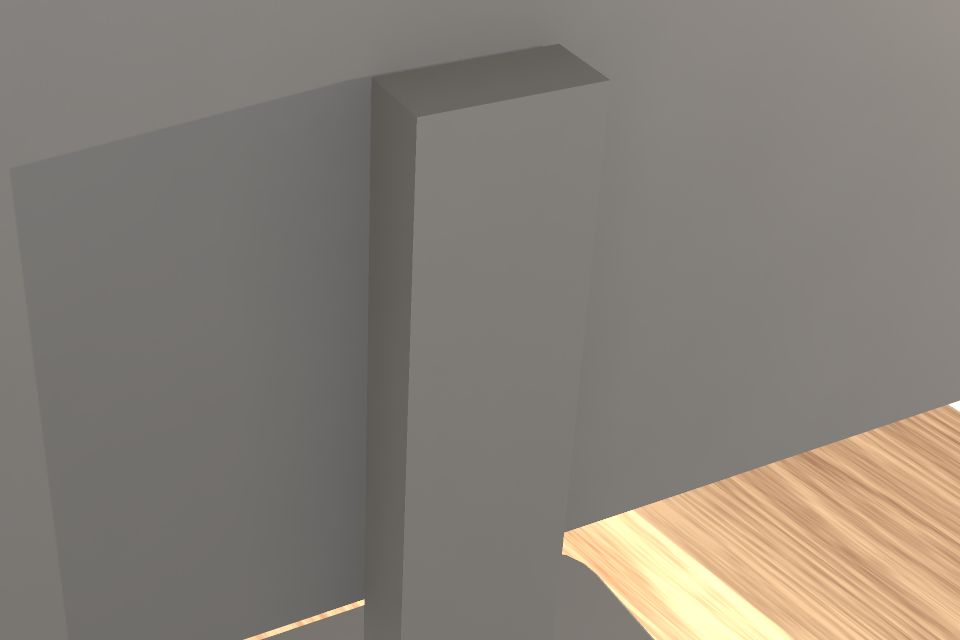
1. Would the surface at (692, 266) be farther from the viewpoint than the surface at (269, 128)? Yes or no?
yes
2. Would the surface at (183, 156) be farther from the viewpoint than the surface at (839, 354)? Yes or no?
no
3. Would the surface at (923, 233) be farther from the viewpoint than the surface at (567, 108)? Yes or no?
yes
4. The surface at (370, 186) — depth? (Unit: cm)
41.2
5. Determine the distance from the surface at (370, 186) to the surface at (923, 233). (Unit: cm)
21.9
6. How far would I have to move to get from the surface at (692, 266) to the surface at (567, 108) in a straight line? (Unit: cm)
10.8
